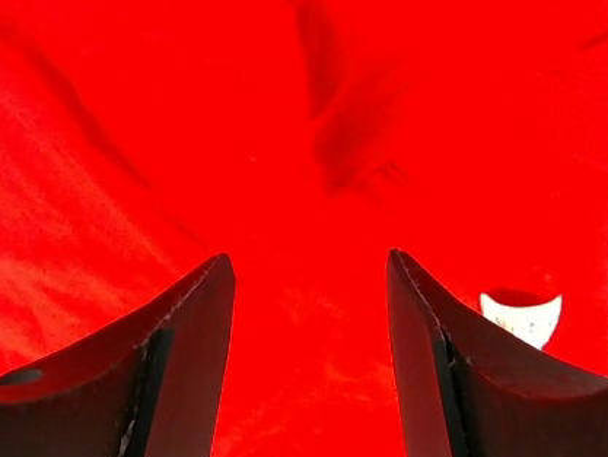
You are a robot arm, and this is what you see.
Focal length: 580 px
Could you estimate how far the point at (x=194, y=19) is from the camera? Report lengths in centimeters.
approximately 15.9 cm
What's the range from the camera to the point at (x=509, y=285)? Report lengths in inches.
approximately 7.8 in
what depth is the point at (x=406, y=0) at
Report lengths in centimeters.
approximately 15.1 cm
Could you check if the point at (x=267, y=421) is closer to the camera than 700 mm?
yes
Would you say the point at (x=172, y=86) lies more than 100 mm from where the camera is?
yes
